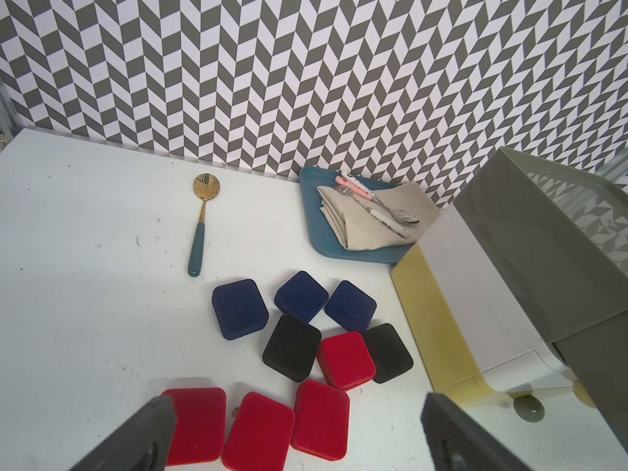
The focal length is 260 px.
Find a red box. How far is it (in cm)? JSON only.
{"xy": [345, 360], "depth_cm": 31.3}
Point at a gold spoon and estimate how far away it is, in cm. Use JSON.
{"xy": [206, 185], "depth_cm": 45.2}
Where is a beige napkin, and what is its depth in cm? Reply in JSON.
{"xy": [361, 232], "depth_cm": 43.8}
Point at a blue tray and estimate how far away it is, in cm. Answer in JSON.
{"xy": [316, 177], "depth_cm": 52.5}
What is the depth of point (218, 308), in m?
0.31
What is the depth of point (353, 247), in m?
0.43
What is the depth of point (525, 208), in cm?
25.1
